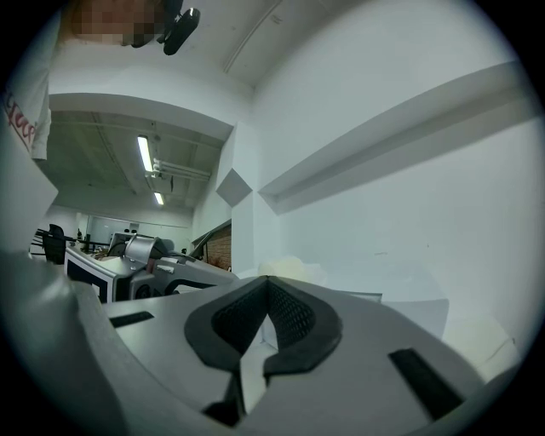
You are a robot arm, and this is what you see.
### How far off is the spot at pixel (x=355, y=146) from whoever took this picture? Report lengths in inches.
Approximately 18.4in.

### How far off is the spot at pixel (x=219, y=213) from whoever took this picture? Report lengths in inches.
Approximately 69.6in.

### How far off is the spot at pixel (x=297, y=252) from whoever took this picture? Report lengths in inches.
Approximately 28.7in.

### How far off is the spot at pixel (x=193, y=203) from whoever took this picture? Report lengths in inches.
Approximately 187.7in.

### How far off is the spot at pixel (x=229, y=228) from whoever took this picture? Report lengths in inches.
Approximately 71.6in.

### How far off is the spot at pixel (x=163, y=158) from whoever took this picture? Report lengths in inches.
Approximately 100.5in.

